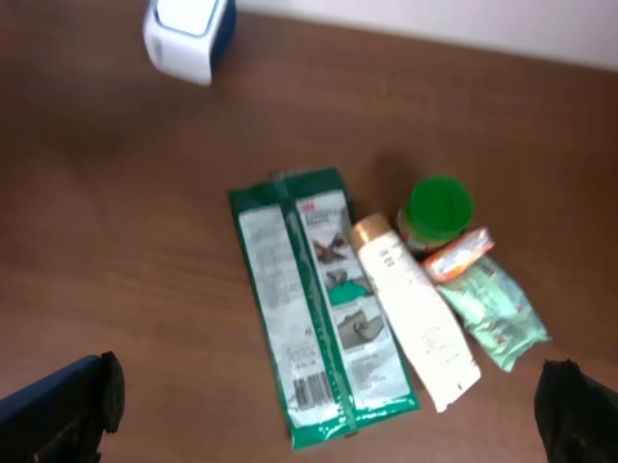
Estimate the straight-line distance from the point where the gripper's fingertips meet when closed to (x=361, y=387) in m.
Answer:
0.376

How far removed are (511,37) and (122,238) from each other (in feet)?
1.946

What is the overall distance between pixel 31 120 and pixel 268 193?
1.070 feet

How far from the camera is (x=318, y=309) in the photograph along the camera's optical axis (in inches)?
18.17

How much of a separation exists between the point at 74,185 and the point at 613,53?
75.5cm

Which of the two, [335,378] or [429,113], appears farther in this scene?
[429,113]

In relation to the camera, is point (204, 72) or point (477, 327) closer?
point (477, 327)

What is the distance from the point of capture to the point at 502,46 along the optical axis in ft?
1.987

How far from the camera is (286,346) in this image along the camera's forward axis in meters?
0.452

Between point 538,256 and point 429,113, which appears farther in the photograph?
point 429,113

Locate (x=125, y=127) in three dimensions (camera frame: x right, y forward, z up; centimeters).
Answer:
(-23.8, 54.4, 13.5)

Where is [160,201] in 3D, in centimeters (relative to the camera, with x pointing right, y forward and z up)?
(-18.1, 51.3, 3.7)

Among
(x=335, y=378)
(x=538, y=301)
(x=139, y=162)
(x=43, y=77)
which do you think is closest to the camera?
(x=335, y=378)

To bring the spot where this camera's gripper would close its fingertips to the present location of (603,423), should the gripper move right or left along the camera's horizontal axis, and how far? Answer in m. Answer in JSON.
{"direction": "right", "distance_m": 0.049}

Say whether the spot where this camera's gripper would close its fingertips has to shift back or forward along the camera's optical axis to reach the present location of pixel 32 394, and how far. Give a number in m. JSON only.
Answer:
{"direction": "back", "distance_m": 0.021}

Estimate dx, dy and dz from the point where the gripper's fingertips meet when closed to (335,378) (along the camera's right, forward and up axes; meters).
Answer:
(0.026, 0.349, -0.122)

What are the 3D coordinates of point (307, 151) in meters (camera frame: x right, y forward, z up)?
(-0.002, 0.541, 0.104)

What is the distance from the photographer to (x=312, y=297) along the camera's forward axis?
0.465 meters

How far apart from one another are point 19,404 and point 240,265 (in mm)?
421

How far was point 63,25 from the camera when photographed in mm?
597

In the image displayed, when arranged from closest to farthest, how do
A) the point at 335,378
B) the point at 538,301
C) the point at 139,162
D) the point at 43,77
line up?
the point at 335,378
the point at 538,301
the point at 139,162
the point at 43,77

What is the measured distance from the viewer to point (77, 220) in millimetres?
502

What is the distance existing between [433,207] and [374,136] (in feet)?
0.542

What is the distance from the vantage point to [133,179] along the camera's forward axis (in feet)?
1.711

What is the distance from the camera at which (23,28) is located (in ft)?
1.945

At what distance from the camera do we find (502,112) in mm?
573

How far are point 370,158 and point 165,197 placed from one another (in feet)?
0.858
